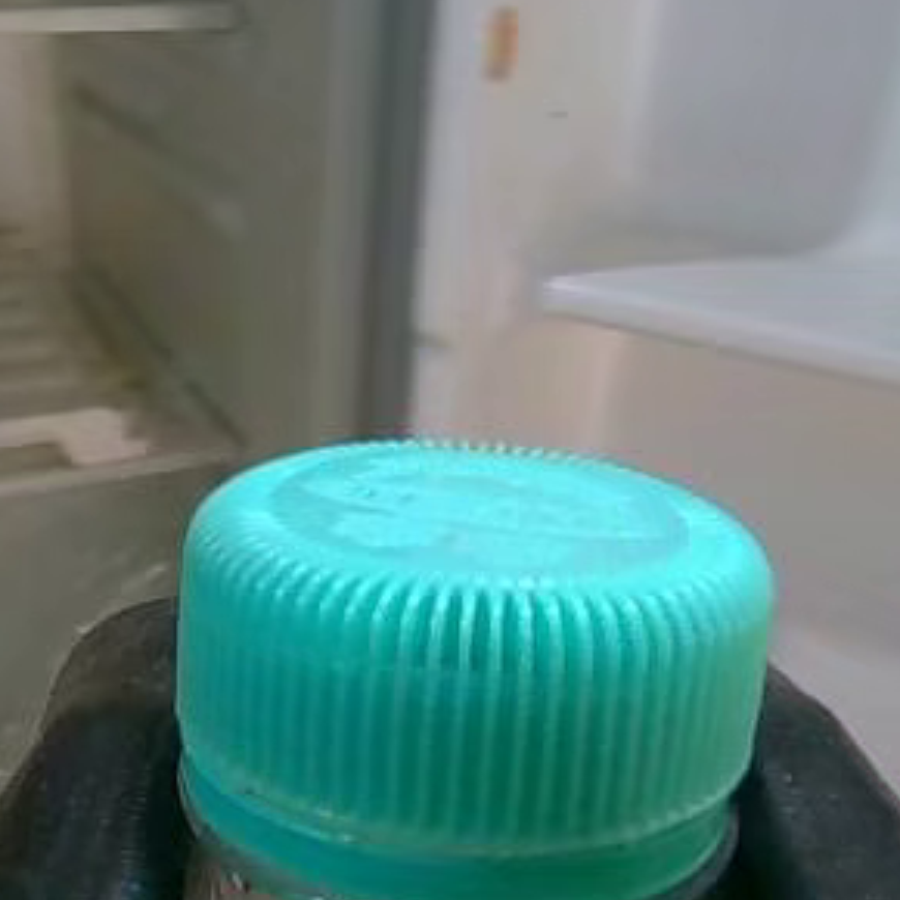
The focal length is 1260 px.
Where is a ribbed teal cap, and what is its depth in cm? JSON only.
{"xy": [467, 687], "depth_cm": 5.9}
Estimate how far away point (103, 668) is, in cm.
8.2
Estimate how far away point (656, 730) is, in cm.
6.1
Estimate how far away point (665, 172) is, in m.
0.32
